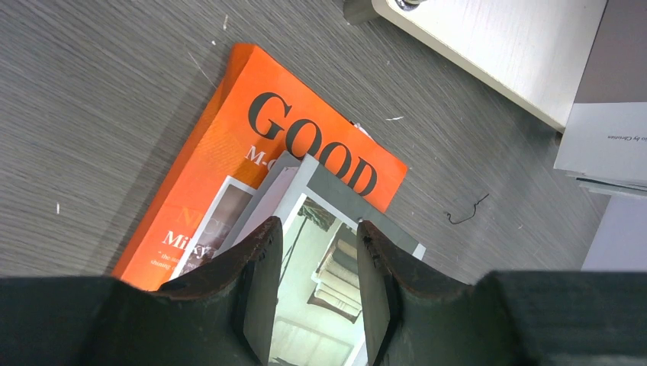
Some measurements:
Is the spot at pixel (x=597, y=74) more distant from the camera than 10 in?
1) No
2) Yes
2
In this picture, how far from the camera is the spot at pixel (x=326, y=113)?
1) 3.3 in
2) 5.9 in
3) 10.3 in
3
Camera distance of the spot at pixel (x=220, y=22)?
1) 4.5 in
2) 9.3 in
2
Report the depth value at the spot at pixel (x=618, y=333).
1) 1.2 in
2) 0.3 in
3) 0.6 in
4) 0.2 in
1
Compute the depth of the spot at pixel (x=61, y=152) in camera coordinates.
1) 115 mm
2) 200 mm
2
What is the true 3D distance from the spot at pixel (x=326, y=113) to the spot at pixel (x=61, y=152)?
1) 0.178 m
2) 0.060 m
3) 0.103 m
1
